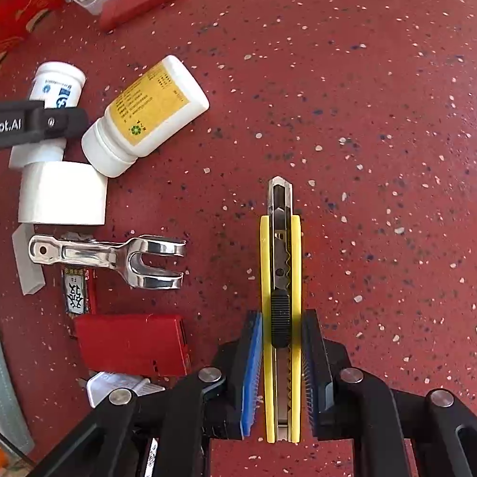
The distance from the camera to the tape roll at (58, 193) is 14 centimetres.
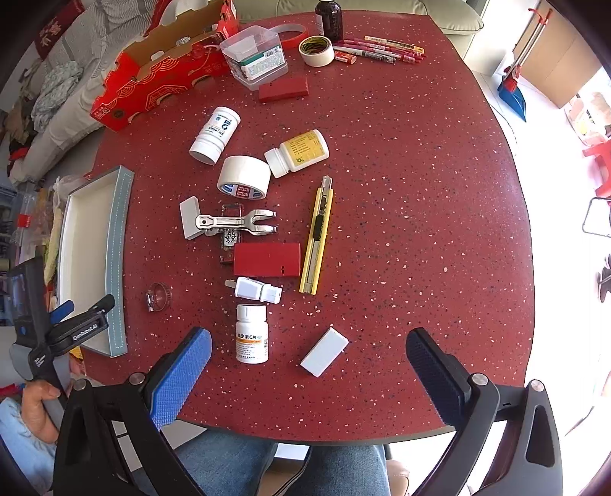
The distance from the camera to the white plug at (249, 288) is 22 centimetres.
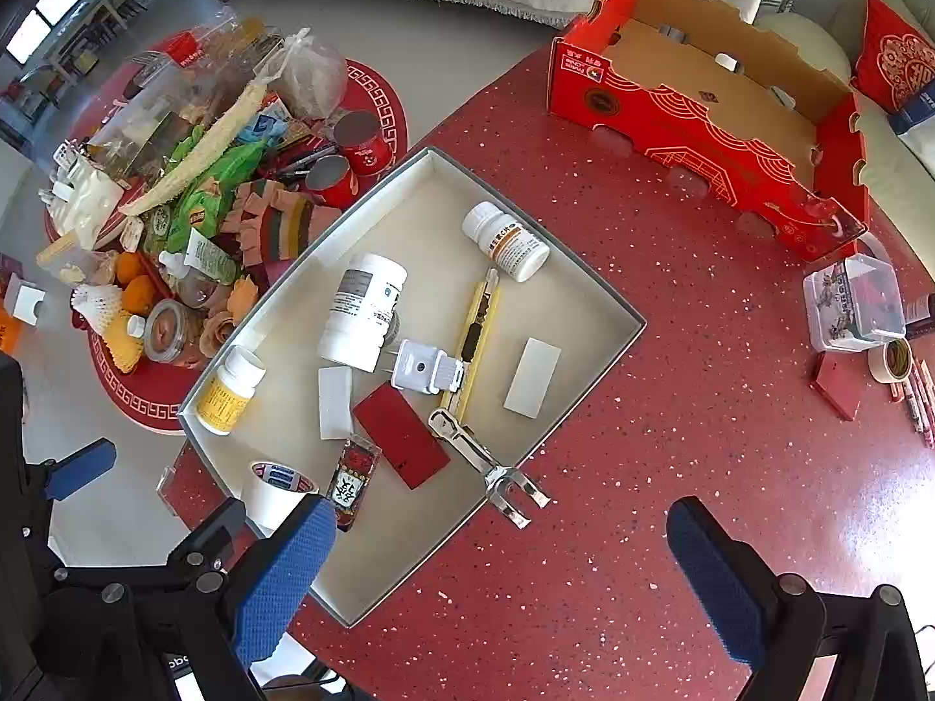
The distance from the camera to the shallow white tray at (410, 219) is 29 centimetres.
